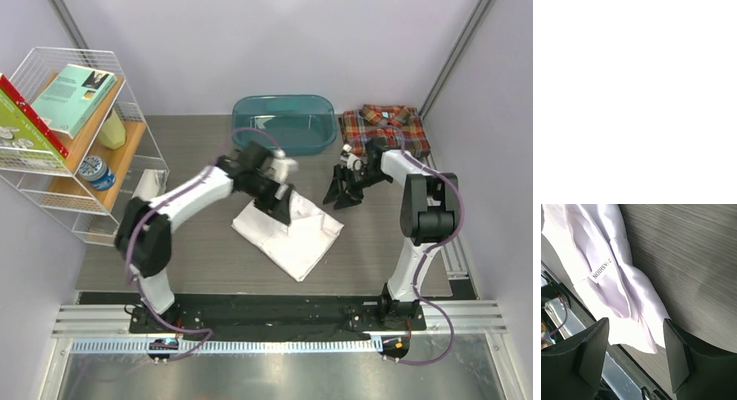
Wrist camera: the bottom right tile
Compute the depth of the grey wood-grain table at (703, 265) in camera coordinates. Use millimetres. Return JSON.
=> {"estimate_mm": 141}
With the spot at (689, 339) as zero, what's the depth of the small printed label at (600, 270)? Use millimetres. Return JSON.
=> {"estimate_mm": 126}
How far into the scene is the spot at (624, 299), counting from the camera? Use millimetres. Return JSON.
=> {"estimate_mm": 214}
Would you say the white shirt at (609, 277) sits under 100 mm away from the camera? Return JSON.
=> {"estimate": false}
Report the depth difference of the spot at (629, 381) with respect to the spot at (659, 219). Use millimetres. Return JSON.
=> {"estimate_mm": 362}
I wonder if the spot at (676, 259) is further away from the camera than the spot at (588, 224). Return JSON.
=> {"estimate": false}
